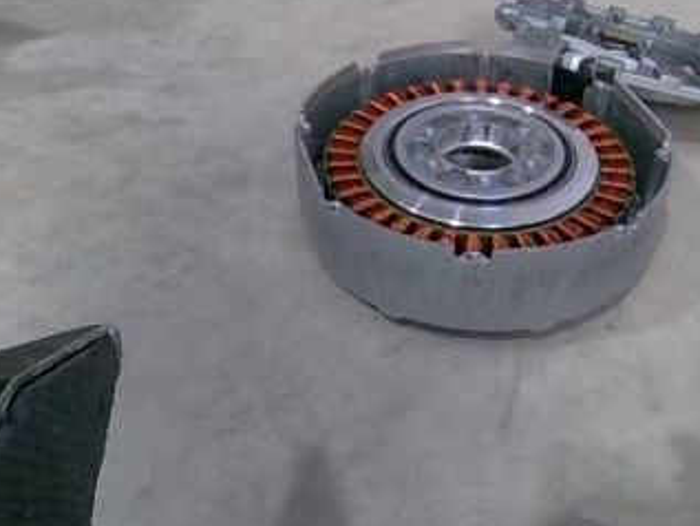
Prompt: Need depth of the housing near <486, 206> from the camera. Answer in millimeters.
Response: 210 mm.

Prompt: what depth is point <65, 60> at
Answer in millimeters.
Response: 319 mm.

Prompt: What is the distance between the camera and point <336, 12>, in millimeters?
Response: 344 mm.

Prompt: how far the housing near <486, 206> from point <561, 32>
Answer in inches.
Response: 4.0 in.

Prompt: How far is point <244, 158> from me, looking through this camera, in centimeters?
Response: 26.8 cm.

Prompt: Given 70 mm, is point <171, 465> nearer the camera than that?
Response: No.

